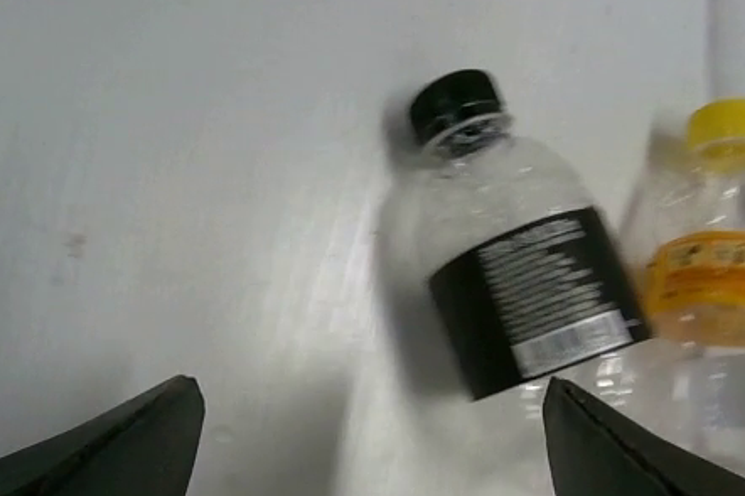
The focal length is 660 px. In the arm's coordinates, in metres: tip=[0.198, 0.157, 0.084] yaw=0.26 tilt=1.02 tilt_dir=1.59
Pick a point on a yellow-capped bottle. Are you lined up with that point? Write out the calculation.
Yellow-capped bottle: pixel (728, 270)
Going straight down, the gripper lands at: (297, 389)
Offset right in the image ≈ 0.136 m
Offset up in the image ≈ 0.041 m
Image right, in the arm's axes = (cos(yaw), sin(yaw)) = (cos(0.26), sin(0.26)) = (0.966, 0.257)
Image up, in the arm's axes = (-sin(yaw), cos(yaw)) = (-0.257, 0.966)
Move = offset right × image right + offset up × image up = 0.136 × (0.966, 0.257) + 0.041 × (-0.257, 0.966) = (0.121, 0.075) m
Target = tip + move = (0.198, 0.157) + (0.121, 0.075) = (0.319, 0.232) m
Length of the move = √(0.121² + 0.075²) = 0.142 m
Lined up (within 0.02 m)? 0.142 ≥ 0.02, so no
